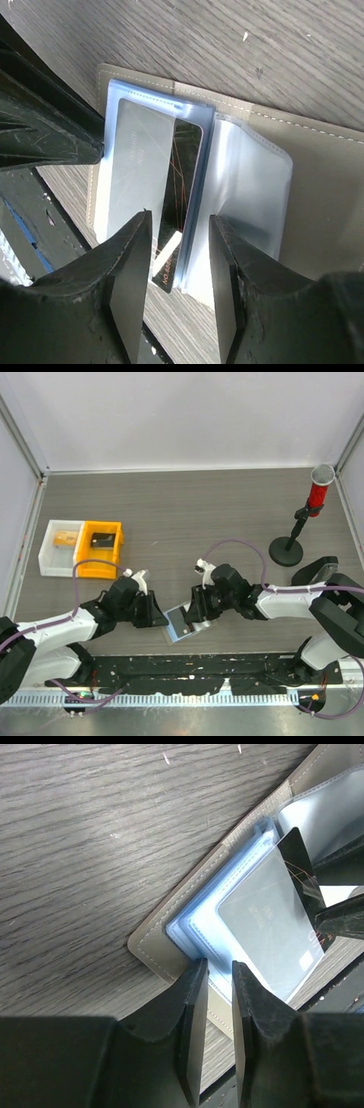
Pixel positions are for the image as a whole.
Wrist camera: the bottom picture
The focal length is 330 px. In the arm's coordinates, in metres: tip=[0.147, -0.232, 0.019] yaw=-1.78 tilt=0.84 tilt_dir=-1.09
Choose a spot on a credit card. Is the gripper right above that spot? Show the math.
Credit card: at (271, 922)
Spot straight below the gripper: (216, 967)
Error right in the picture ≈ 0.028 m
Error up in the picture ≈ 0.016 m
Picture right, in the arm's axes = (cos(yaw), sin(yaw)) = (cos(-1.78), sin(-1.78)) = (-0.208, -0.978)
Picture up, in the arm's axes = (-sin(yaw), cos(yaw)) = (0.978, -0.208)
Move = error right × picture right + error up × picture up = 0.028 × (-0.208, -0.978) + 0.016 × (0.978, -0.208) = (0.010, -0.031) m
Target = tip + move = (0.147, -0.232) + (0.010, -0.031) = (0.157, -0.263) m
Length of the move = √(0.010² + (-0.031)²) = 0.033 m
Lined up (within 0.02 m)? 0.033 ≥ 0.02, so no
